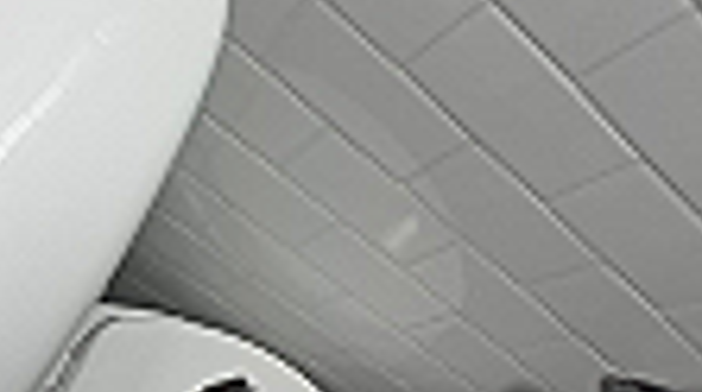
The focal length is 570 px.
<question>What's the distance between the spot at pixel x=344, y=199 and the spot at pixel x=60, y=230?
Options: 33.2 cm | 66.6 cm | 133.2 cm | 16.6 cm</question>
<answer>33.2 cm</answer>
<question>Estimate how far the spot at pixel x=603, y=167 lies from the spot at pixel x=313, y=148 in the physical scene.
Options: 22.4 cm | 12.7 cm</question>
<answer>22.4 cm</answer>
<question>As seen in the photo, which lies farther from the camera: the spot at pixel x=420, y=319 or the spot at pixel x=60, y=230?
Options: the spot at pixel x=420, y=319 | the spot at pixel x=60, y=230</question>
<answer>the spot at pixel x=420, y=319</answer>
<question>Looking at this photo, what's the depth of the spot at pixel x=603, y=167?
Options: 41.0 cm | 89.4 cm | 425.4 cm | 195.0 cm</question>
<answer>41.0 cm</answer>
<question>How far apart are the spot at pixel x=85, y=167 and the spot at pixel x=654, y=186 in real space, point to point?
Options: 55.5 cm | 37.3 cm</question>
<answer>37.3 cm</answer>
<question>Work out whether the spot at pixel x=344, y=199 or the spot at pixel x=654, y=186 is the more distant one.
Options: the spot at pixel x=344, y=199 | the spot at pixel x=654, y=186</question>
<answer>the spot at pixel x=344, y=199</answer>
